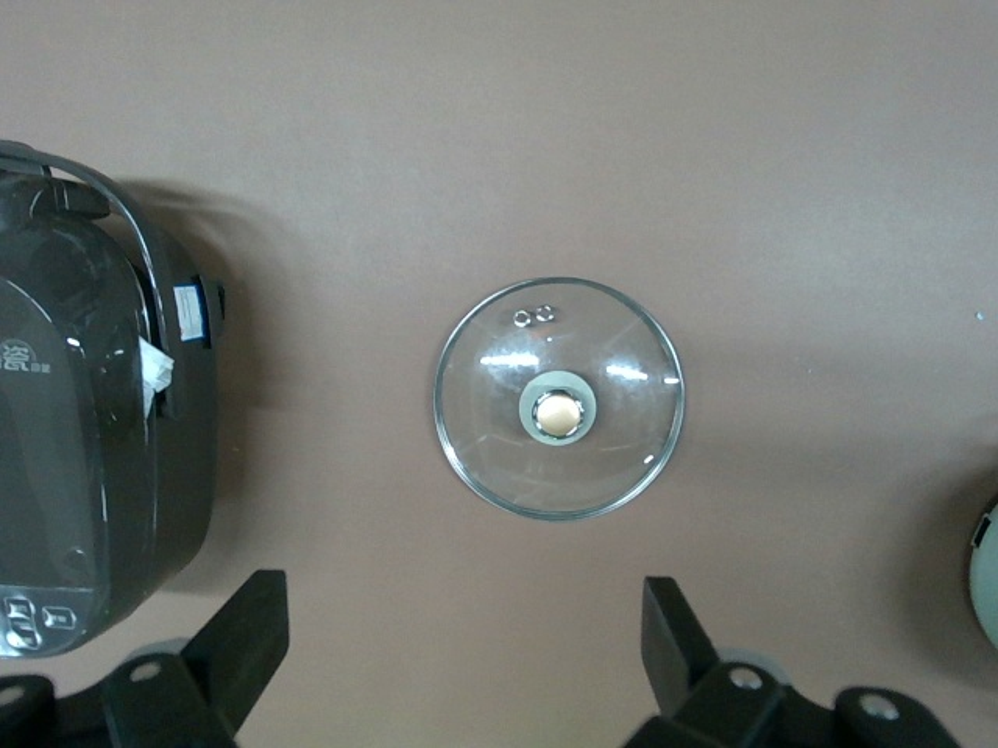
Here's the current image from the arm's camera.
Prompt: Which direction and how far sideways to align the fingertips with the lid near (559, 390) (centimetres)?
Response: right by 5.9

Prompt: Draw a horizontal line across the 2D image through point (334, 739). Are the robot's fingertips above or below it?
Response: above

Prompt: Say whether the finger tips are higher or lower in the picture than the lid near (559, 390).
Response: lower

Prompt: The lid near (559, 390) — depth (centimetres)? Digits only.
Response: 54.2

